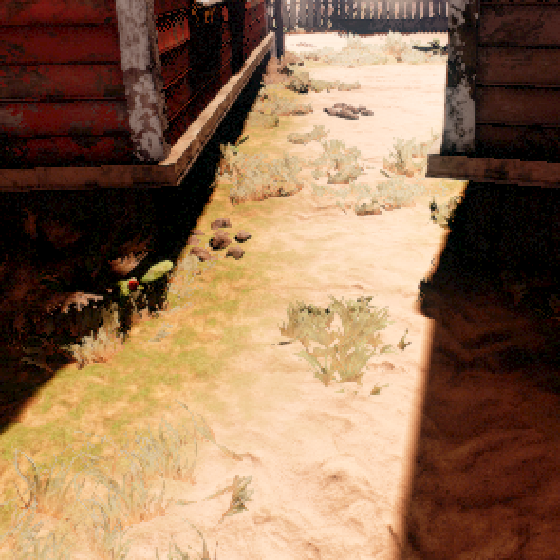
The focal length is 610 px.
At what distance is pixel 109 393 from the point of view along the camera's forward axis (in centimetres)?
290

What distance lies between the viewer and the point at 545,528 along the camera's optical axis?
207 cm

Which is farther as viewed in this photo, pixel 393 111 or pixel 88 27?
pixel 393 111

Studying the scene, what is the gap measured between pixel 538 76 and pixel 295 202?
7.64 ft

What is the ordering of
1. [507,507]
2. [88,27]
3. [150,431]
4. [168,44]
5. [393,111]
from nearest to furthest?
[507,507], [150,431], [88,27], [168,44], [393,111]

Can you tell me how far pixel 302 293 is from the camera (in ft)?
11.8

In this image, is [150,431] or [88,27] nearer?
[150,431]

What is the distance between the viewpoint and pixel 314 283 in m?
3.66

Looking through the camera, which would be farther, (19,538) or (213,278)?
(213,278)

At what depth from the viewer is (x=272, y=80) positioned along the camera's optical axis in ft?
30.8

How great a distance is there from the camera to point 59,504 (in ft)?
7.67

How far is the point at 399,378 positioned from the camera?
9.39 ft

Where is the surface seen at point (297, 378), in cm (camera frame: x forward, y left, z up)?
(291, -9, -43)

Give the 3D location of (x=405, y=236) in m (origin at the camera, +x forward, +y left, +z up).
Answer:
(4.17, -0.89, 0.32)

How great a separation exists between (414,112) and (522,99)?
15.5 ft

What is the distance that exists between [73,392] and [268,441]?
0.98 m

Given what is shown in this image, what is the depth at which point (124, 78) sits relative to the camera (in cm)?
348

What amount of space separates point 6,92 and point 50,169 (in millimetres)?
507

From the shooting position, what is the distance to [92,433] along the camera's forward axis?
2507 millimetres

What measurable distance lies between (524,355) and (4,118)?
126 inches

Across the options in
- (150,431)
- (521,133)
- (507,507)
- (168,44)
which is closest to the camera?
(507,507)

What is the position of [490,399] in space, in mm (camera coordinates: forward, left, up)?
(2678, -930, -505)

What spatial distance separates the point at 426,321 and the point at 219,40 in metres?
3.78
